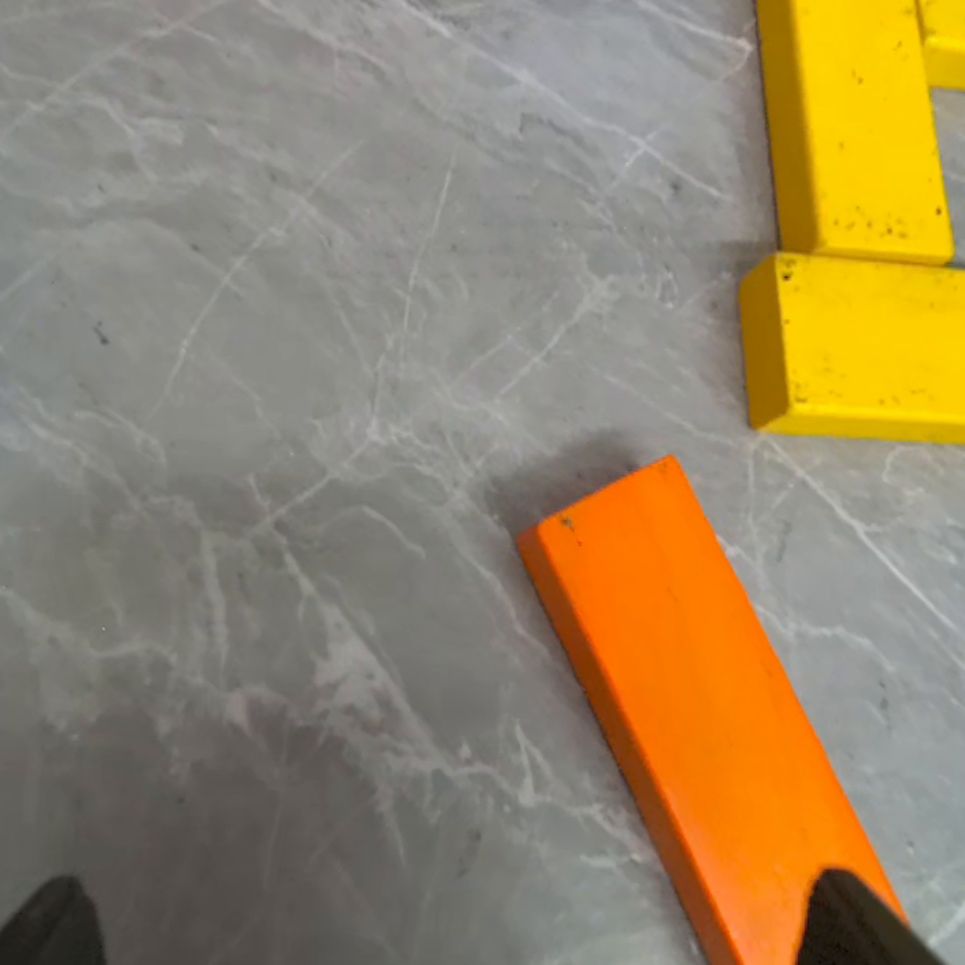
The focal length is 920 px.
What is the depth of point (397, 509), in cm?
16.3
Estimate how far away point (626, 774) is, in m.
0.156
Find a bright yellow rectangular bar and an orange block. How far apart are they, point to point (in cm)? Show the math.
Bright yellow rectangular bar: pixel (890, 352), depth: about 17.2 cm
Orange block: pixel (644, 597), depth: about 15.3 cm
Offset in the image plane: about 6.3 cm
Depth offset = 17.2 - 15.3 = 1.9 cm
Distance = sqrt(offset in the image plane^2 + depth offset^2) = sqrt(6.3^2 + 1.9^2) = 6.6 cm
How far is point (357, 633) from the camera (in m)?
0.156
